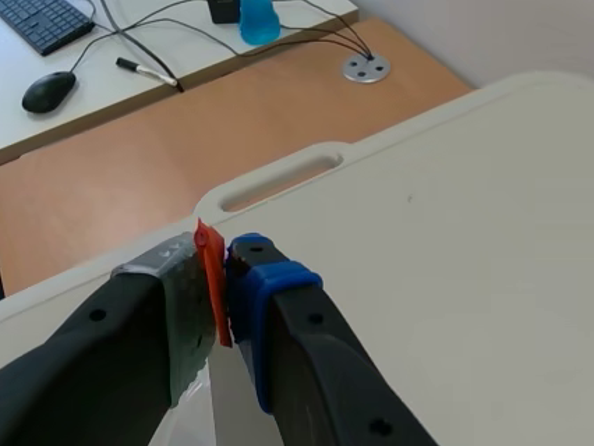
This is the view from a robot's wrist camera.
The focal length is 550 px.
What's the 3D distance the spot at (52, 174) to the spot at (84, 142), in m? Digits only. 0.072
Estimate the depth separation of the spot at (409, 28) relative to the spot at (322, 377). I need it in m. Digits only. 0.809
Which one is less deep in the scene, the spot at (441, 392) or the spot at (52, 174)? spot at (441, 392)
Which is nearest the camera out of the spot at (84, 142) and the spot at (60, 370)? spot at (60, 370)
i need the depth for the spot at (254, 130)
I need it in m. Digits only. 0.789
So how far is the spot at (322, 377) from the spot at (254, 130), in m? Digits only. 0.734
